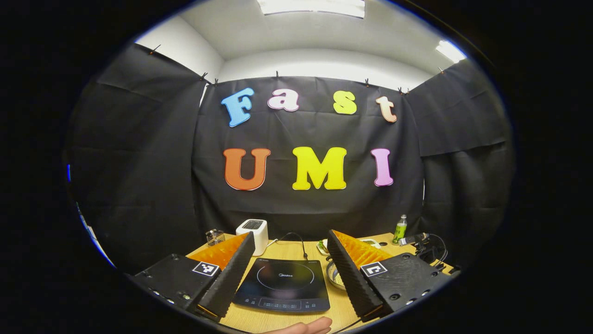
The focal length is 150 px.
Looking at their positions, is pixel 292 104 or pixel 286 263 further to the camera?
pixel 292 104

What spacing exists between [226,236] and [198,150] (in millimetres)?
709

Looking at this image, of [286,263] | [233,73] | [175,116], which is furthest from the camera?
[233,73]

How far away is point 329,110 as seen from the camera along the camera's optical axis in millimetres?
1015

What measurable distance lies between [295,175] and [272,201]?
0.24 meters

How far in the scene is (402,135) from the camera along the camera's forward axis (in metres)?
0.99

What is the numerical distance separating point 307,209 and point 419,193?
974mm

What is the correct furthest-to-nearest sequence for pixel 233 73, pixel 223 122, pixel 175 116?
1. pixel 233 73
2. pixel 223 122
3. pixel 175 116

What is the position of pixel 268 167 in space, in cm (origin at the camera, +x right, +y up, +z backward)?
(-17.5, 1.8, -94.9)

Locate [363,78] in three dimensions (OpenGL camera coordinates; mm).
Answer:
(681, 1041, -1100)

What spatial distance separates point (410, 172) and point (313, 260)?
1041 millimetres

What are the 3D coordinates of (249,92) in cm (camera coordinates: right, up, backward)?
(-36.9, 70.3, -100.1)

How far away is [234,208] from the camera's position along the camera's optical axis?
35.49 inches

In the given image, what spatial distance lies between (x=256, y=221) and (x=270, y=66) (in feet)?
5.50

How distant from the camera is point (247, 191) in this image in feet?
3.03

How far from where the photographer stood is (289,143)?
0.97m

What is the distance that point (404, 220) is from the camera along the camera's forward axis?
0.62 m

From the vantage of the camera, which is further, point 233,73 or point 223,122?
point 233,73

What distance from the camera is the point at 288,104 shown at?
1.00 metres

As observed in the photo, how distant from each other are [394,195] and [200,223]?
58.72 inches

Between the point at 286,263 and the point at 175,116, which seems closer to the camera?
the point at 286,263

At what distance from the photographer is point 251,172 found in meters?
0.94

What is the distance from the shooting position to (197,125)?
93.6 cm
